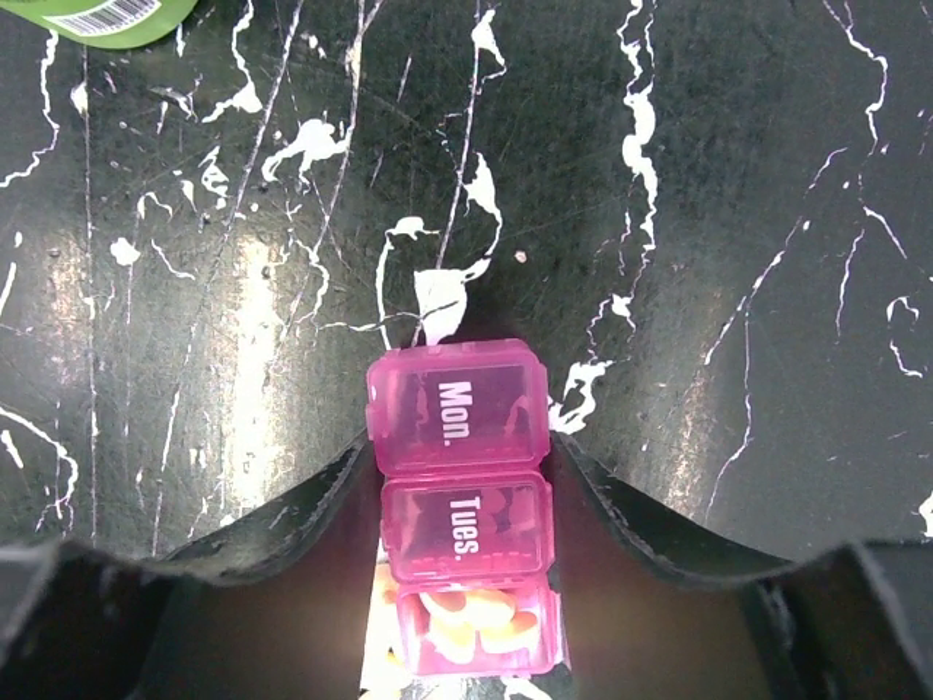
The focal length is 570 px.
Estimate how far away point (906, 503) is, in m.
0.16
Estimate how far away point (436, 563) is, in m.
0.14
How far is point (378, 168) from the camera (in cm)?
13.7
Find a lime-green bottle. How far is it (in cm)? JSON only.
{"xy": [95, 22], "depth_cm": 11.4}
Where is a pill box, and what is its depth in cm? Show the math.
Position in the image: (461, 407)
Endpoints: (366, 414), (546, 401)
Span in pixels = sqrt((546 - 366)^2 + (414 - 401)^2) = 180 px
Actual span: about 4.1 cm
Distance = focal length * actual span / span in pixels = 570 * 4.1 / 180 = 13.0 cm
